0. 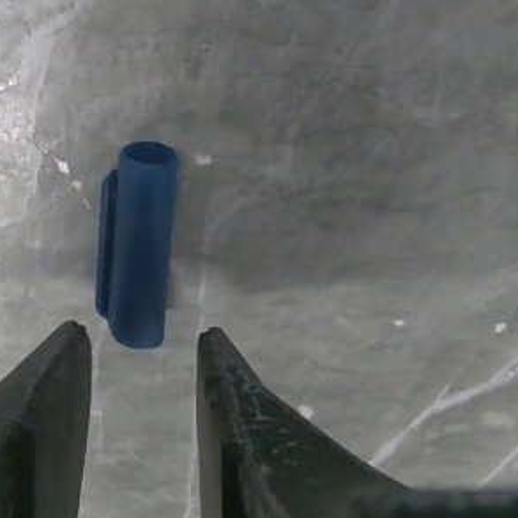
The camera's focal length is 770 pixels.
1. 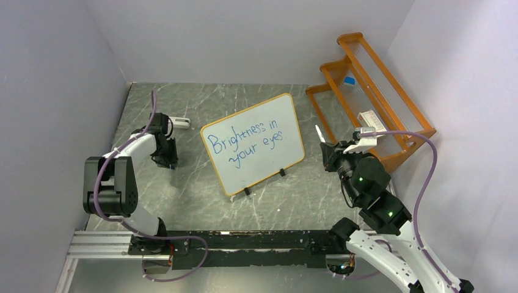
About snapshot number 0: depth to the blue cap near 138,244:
14.8 centimetres
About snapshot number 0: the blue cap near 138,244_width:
1.5 centimetres
